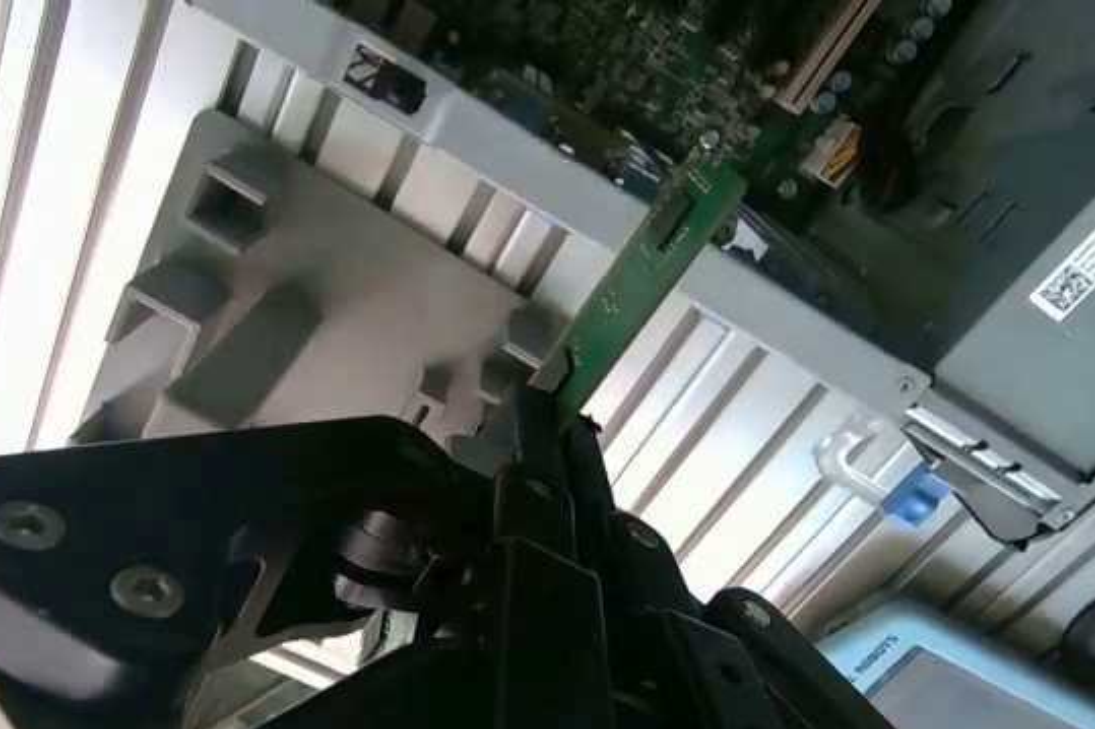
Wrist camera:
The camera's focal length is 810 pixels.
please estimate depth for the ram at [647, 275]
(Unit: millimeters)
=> approx. 158 mm
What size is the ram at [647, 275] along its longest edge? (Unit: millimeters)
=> approx. 53 mm
